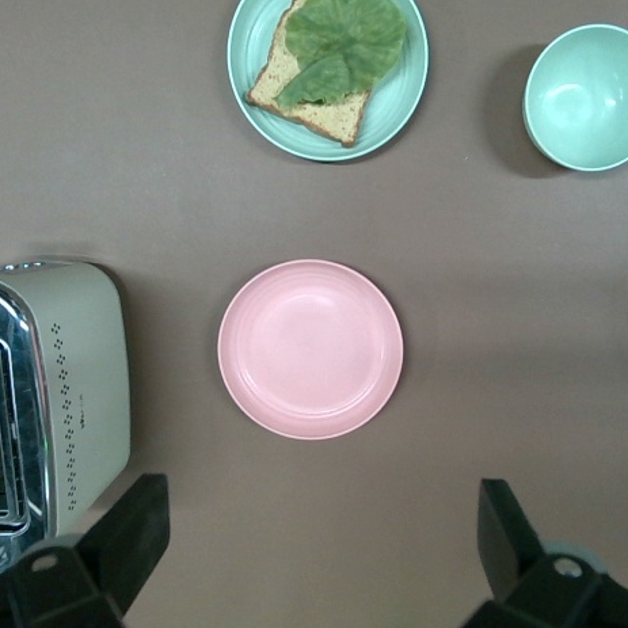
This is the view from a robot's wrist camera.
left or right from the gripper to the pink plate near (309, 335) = left
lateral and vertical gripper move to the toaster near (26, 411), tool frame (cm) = 25 to the left, 4 down
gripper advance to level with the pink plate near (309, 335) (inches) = 16
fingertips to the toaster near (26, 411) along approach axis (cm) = 24
